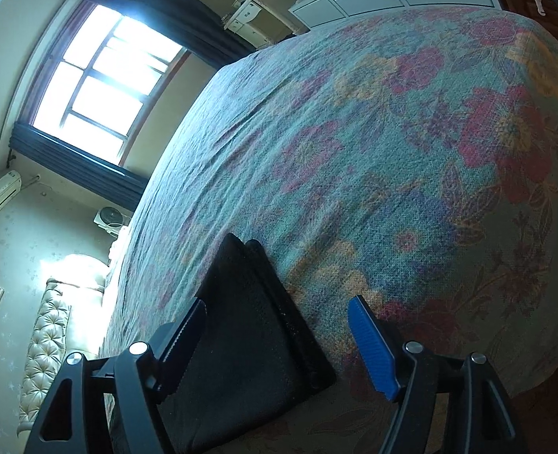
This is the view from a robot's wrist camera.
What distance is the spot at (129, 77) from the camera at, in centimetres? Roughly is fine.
223
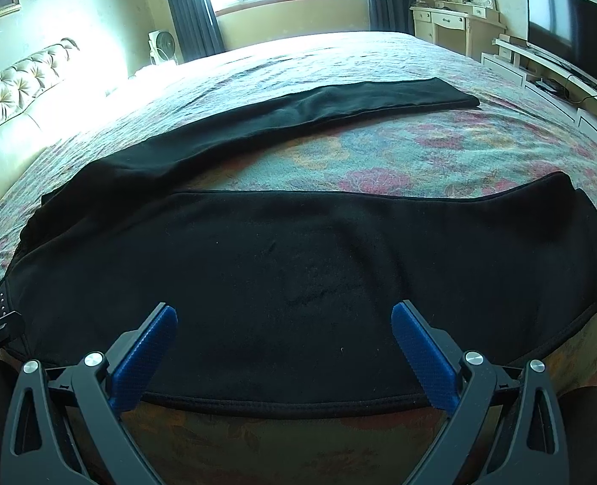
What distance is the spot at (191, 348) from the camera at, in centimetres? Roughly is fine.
15
